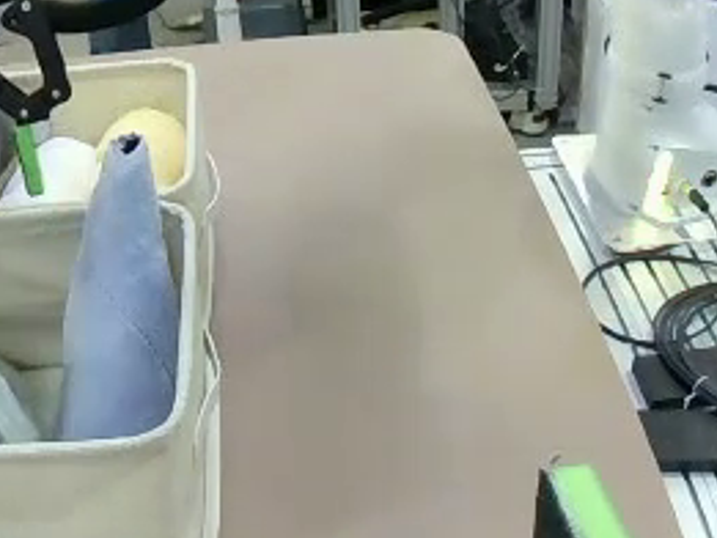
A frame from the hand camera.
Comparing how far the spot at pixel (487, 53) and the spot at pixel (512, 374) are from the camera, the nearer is the spot at pixel (512, 374).
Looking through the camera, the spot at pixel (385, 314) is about 76.6 centimetres away.
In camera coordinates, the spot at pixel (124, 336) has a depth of 56.9 centimetres.
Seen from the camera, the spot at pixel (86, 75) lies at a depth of 81.4 centimetres.
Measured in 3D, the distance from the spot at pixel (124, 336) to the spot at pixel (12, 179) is 29.3 centimetres.
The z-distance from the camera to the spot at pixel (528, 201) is 88.6 centimetres.
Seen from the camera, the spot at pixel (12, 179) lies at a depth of 79.3 centimetres.
